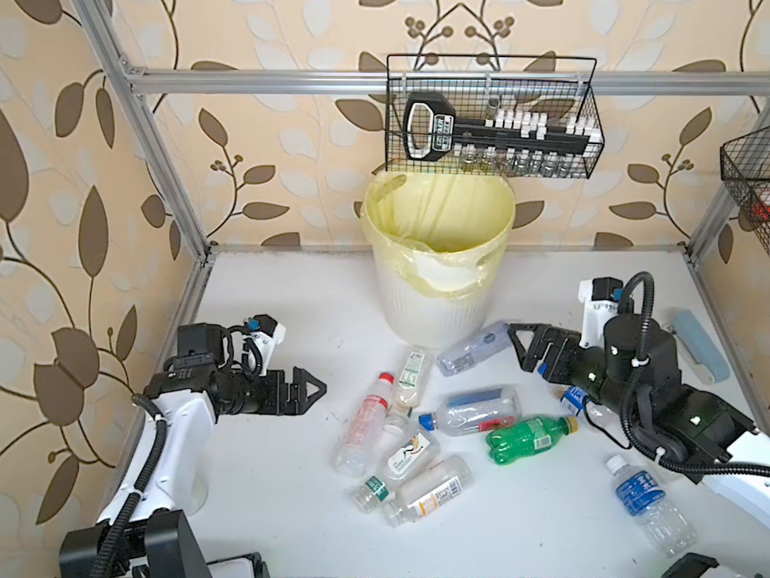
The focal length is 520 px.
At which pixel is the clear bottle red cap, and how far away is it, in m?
(362, 434), 0.876 m
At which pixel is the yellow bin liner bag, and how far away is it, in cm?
(453, 231), 105.9 cm
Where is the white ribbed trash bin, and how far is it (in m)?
(438, 272), 0.837 m
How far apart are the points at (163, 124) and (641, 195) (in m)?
0.999
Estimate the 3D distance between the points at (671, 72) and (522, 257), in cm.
46.9
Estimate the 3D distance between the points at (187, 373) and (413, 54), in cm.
65.4
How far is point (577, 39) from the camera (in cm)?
88.8
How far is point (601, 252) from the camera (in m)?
1.233
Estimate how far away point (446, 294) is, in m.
0.878
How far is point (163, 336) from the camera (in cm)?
111.9
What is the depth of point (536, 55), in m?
0.907
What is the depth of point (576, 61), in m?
0.918
